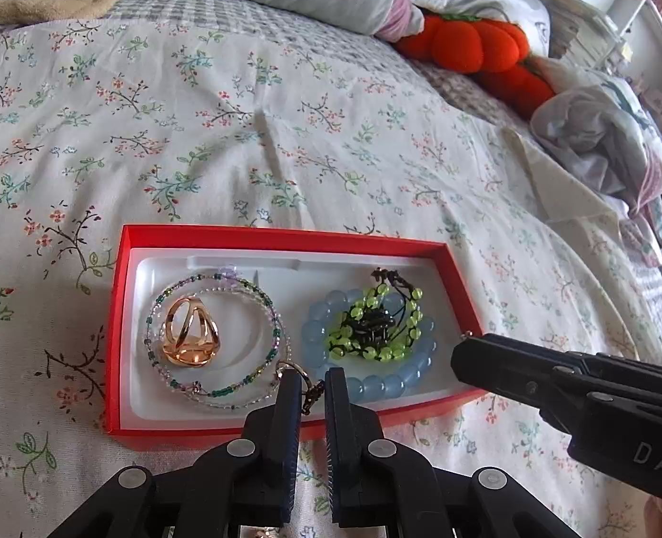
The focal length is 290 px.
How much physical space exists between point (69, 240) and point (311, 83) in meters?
0.32

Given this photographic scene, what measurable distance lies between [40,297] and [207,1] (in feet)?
1.90

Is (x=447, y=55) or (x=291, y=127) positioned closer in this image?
(x=291, y=127)

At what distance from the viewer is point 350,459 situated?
0.245 feet

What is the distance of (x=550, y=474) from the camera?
8.02 inches

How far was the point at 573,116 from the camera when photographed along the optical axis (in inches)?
21.87

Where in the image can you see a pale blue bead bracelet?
(364, 383)

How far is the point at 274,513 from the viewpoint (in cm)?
6.2

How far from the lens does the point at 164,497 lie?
0.06m

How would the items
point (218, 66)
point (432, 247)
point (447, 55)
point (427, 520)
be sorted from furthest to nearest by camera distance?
1. point (447, 55)
2. point (218, 66)
3. point (432, 247)
4. point (427, 520)

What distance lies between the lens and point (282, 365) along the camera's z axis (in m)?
0.15

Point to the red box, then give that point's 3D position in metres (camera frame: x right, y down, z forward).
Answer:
(269, 244), at (-0.031, -0.012, 0.172)

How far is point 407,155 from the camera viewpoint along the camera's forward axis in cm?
42.0

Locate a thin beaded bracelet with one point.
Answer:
[217, 338]

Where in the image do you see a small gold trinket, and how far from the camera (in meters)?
(269, 537), 0.130 meters

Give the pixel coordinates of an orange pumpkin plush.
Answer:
(474,43)

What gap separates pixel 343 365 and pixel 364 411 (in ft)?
0.20

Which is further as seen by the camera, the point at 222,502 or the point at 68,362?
the point at 68,362

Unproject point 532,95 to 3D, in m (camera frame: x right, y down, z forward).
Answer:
(0.483, -0.417, 0.655)

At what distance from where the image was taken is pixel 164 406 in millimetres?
120

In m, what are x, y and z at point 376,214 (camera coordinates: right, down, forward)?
(0.038, -0.045, 0.289)

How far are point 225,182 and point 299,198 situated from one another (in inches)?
2.30

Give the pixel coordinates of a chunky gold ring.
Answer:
(190, 332)
